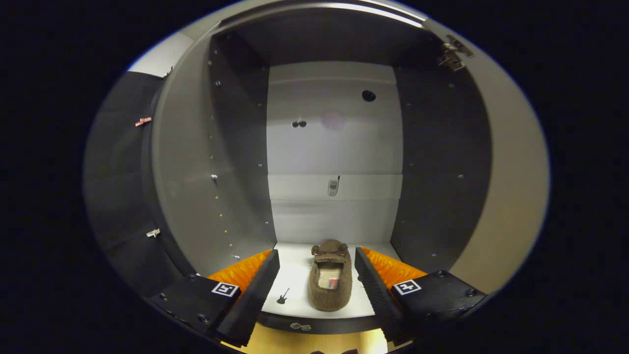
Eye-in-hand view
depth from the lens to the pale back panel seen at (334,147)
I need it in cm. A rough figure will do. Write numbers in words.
thirty-eight centimetres
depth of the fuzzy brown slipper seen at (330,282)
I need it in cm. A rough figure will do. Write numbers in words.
twenty-seven centimetres
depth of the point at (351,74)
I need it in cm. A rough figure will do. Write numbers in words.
thirty-three centimetres
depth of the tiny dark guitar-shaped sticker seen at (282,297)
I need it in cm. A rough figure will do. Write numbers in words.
twenty-three centimetres
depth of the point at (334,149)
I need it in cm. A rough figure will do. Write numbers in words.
thirty-eight centimetres
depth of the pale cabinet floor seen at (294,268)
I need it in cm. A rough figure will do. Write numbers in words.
thirty-three centimetres
